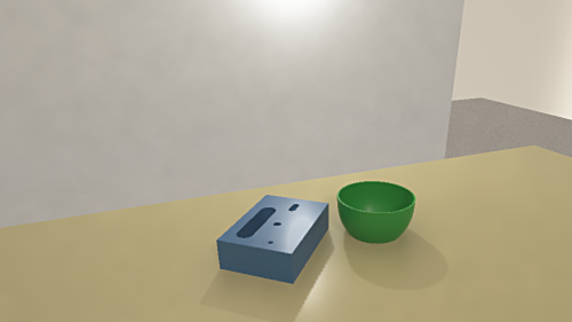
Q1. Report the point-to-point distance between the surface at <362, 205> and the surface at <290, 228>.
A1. About 0.149 m.

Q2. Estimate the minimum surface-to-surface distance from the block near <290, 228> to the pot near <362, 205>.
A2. About 0.012 m.

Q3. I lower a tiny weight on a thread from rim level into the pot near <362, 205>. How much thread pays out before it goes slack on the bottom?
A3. About 0.045 m.

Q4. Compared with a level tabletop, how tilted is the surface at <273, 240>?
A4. About 1 deg.

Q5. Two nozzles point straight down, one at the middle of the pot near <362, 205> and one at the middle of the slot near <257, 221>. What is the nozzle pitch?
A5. About 0.161 m.

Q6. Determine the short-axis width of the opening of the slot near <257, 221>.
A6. About 0.021 m.

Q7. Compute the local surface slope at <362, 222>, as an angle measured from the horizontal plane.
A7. About 83 deg.

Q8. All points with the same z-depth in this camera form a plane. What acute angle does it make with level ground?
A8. About 71 deg.

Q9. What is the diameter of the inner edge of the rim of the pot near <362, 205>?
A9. About 0.100 m.

